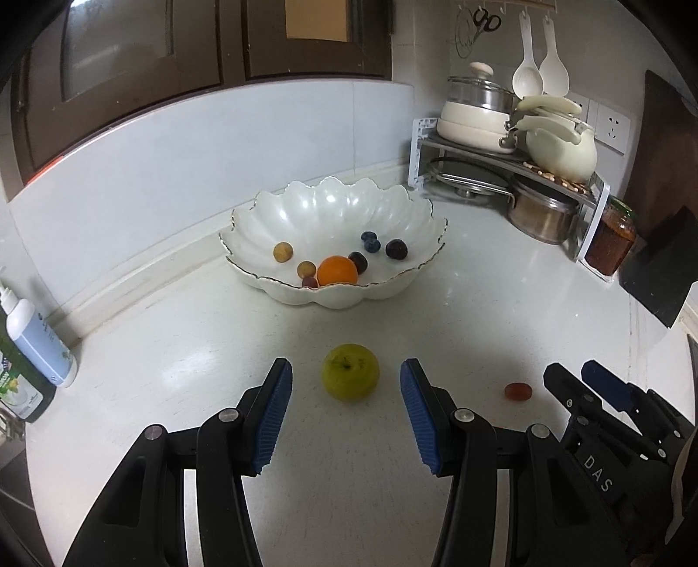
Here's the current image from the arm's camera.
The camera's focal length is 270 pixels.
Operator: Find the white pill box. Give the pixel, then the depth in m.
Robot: Not in frame
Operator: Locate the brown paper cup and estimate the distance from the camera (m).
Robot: Not in the image
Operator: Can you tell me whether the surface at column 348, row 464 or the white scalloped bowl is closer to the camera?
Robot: The surface at column 348, row 464
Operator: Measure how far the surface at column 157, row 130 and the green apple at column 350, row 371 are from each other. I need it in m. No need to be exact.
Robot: 0.37 metres
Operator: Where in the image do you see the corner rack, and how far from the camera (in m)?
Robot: column 513, row 161, 0.39 metres
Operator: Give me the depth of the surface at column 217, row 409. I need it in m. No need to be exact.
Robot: 0.21 metres
